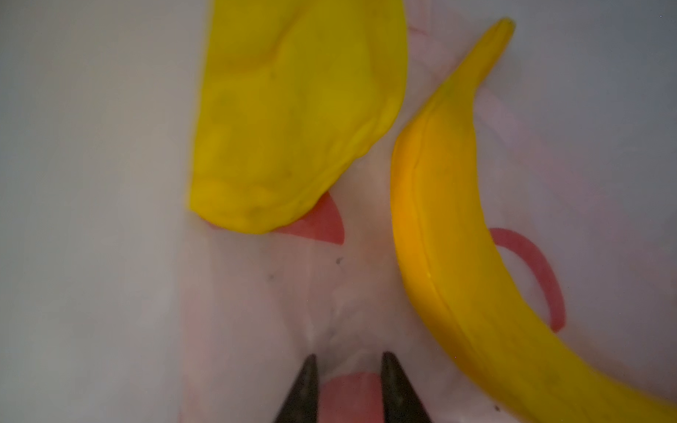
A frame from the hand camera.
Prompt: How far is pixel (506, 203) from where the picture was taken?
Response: approximately 3.8 inches

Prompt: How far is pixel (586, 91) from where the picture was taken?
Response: approximately 3.8 inches

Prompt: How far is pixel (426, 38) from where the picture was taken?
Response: approximately 3.8 inches

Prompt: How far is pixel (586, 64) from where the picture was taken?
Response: approximately 3.9 inches

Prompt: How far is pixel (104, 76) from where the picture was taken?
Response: approximately 4.0 inches

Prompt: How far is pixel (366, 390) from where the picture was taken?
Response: approximately 3.7 inches

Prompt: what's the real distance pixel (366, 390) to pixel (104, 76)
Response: approximately 6.0 inches

